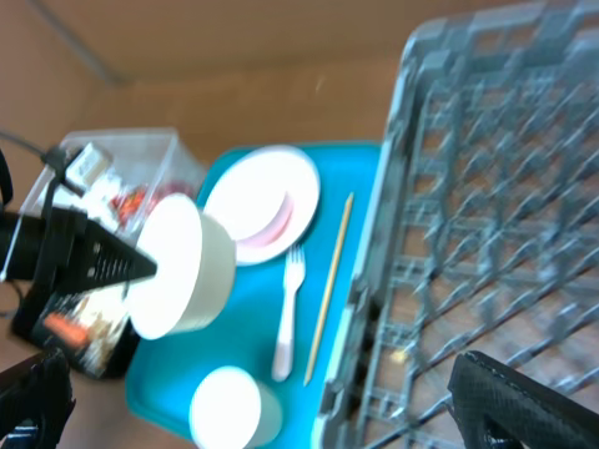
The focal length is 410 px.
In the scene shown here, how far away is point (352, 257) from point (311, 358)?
0.129m

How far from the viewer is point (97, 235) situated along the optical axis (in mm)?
327

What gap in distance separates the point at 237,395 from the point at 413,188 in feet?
0.996

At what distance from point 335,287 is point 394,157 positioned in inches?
6.49

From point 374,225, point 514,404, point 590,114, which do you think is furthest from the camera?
point 590,114

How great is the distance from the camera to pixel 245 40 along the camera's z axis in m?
0.722

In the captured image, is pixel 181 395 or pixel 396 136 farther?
pixel 181 395

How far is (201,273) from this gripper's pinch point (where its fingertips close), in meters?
0.227

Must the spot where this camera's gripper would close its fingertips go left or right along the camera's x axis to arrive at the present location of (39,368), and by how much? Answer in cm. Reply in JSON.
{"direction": "left", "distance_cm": 4.4}

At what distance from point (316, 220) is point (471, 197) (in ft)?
0.614

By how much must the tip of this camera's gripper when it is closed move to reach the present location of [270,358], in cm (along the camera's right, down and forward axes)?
(-2.6, 12.5, 38.6)

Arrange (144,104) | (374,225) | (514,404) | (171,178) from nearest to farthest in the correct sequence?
(514,404) → (374,225) → (171,178) → (144,104)

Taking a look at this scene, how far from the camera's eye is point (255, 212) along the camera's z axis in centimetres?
53.5

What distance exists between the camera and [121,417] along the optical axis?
0.522 meters

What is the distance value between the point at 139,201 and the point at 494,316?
0.531m

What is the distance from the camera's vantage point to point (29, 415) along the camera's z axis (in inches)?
2.91

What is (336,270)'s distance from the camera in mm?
500

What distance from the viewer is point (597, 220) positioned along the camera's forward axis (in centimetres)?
41.0

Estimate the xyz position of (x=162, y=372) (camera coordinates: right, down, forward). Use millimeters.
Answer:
(-184, 199, 530)

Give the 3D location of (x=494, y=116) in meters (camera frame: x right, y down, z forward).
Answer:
(0.227, -0.127, 0.495)

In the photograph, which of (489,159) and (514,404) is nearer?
(514,404)

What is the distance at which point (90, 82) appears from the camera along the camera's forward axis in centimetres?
95.2

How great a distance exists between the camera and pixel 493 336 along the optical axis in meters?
0.401

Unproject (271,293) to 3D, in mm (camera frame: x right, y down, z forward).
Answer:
(-37, 89, 521)

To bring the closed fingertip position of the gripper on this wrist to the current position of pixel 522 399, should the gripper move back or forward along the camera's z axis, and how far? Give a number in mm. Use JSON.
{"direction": "back", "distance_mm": 20}

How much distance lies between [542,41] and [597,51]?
5.3cm
